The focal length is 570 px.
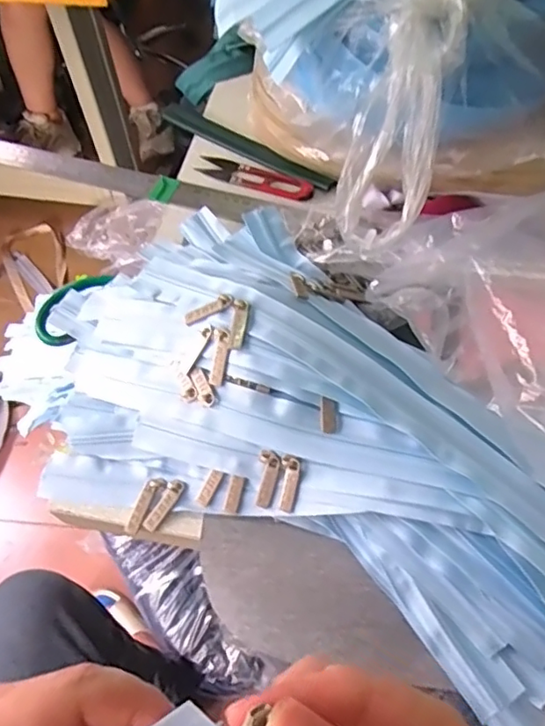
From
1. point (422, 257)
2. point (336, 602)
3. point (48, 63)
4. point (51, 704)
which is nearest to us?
point (51, 704)

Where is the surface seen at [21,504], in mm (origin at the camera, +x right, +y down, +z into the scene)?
(-510, 288, 1166)

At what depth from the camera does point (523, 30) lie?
377mm

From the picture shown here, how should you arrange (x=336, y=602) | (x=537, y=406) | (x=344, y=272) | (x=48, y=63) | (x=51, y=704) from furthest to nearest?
(x=48, y=63), (x=344, y=272), (x=336, y=602), (x=537, y=406), (x=51, y=704)

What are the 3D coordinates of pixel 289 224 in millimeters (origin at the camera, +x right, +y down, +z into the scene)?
(15, -123, 511)

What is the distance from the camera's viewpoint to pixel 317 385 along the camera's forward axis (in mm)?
368

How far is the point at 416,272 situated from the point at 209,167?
255 millimetres

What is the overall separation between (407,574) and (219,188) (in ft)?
1.231

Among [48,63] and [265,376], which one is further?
[48,63]

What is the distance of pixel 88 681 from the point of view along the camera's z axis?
207mm

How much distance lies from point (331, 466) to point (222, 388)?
0.089 metres

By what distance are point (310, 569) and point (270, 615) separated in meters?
0.042

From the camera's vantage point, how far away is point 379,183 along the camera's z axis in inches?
20.20

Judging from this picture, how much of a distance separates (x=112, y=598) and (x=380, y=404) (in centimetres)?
84.7

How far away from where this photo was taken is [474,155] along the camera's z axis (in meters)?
0.452

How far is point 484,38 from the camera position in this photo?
0.371m

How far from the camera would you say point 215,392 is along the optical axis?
0.388 meters

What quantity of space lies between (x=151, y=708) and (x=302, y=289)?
0.285 metres

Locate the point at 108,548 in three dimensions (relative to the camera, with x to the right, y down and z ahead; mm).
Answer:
(-293, 331, 1027)

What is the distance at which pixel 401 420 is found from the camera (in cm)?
36.1

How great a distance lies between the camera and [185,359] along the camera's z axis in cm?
40.1

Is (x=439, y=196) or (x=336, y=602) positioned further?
(x=439, y=196)

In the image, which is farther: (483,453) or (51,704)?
(483,453)
